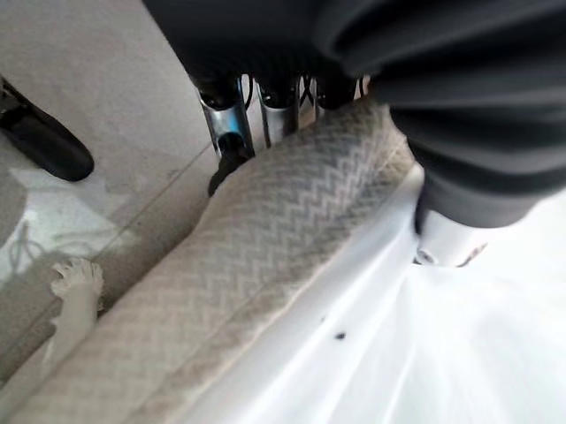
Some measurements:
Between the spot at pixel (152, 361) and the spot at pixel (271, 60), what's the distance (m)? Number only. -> 0.080
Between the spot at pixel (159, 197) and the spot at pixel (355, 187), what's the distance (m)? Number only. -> 0.543
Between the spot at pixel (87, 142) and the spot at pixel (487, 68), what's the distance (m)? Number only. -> 0.620
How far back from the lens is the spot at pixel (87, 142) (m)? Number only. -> 0.502
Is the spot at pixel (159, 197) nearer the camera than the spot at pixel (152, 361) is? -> no
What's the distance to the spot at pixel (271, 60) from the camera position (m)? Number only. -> 0.072
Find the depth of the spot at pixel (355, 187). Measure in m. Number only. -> 0.088
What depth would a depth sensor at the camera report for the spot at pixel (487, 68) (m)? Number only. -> 0.043
